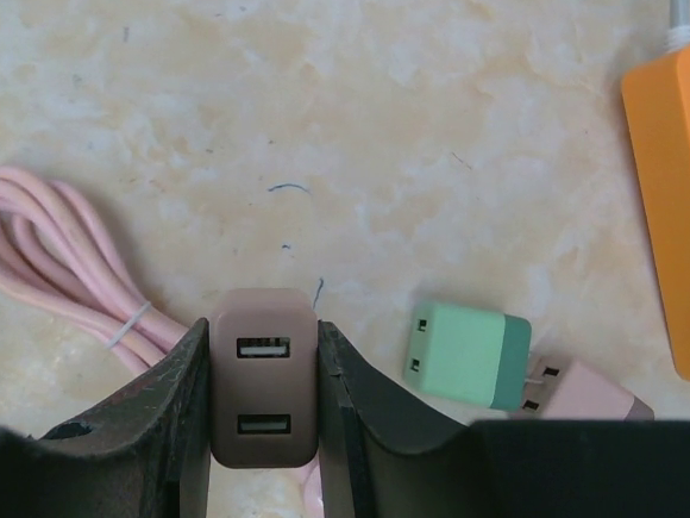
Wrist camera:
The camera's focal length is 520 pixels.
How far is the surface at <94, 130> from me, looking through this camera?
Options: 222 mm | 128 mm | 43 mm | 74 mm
222 mm
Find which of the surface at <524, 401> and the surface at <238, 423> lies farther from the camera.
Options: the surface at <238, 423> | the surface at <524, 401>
the surface at <524, 401>
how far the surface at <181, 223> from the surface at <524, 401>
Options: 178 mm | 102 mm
178 mm
